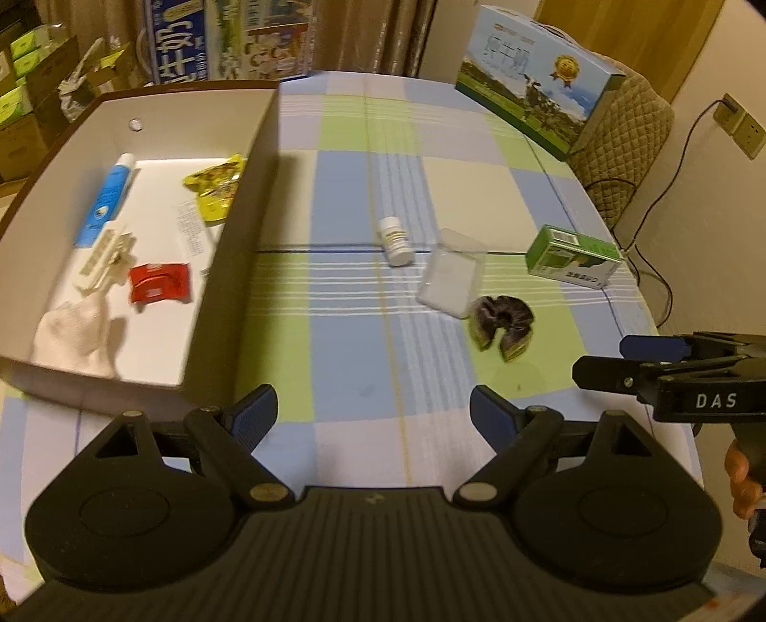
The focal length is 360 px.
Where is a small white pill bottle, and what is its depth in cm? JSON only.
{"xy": [400, 253], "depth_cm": 34.7}
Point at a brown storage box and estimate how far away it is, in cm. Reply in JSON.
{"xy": [190, 124], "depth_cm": 35.2}
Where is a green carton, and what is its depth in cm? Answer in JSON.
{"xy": [565, 255], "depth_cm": 36.0}
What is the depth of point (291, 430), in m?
0.260
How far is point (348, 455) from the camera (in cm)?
25.7
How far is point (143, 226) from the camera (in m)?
0.333
